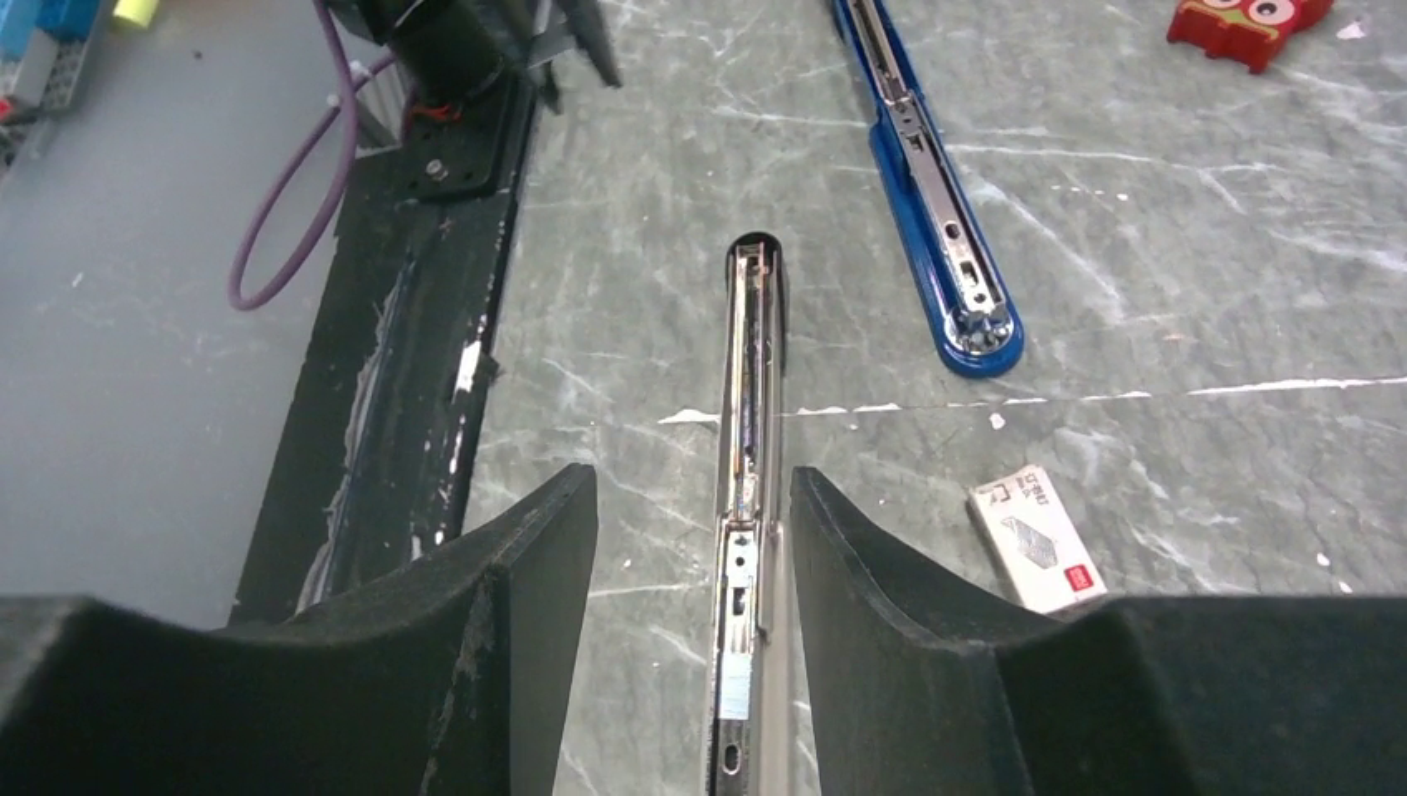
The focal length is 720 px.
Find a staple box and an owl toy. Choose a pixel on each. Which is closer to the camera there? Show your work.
Staple box: pixel (1012, 504), depth ≈ 27.9 cm
Owl toy: pixel (1233, 40), depth ≈ 34.2 cm
Compare the depths: 27.9 < 34.2
Closer to the camera: staple box
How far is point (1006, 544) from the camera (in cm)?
27.3
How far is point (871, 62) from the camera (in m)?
0.377
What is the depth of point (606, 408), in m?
0.365
